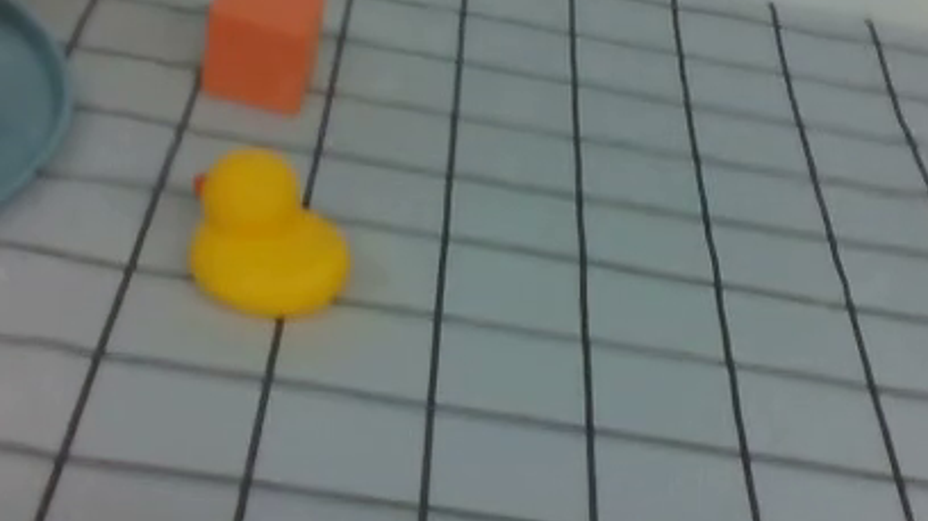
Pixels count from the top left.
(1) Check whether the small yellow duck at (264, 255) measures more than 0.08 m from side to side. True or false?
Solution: false
